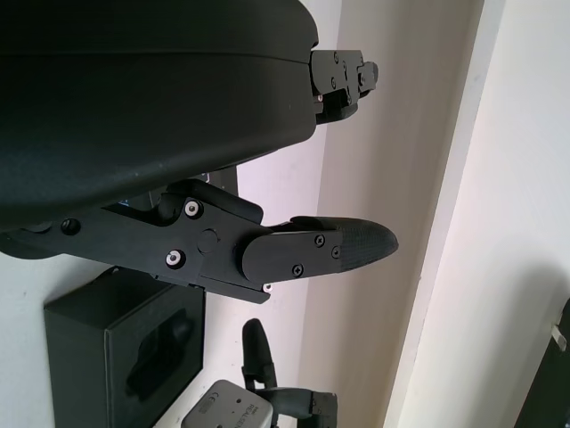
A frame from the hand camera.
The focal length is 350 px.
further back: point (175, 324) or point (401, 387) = Point (401, 387).
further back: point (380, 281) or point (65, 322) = Point (380, 281).
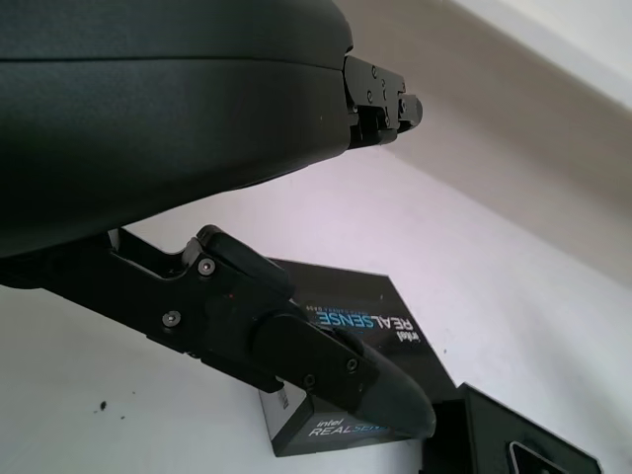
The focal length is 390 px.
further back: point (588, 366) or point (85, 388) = Point (588, 366).
